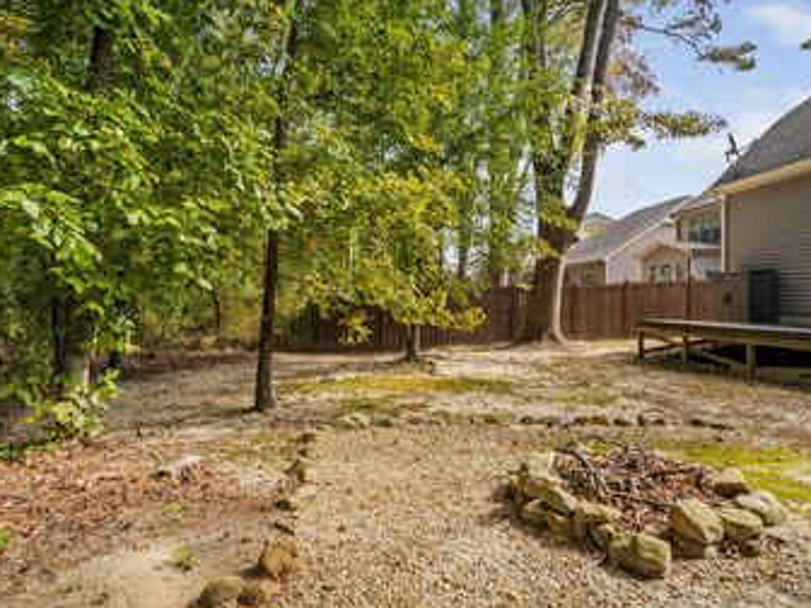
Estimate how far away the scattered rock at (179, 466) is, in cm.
359.2
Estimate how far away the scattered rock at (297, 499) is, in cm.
306.4
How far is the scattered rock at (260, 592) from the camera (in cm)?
209.7
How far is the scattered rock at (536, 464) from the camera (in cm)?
313.9
